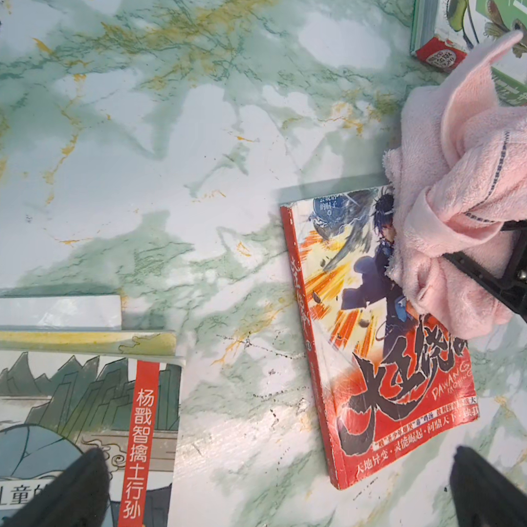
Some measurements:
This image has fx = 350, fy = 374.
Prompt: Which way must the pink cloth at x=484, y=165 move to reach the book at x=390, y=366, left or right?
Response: left

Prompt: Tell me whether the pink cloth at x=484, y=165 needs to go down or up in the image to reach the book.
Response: down

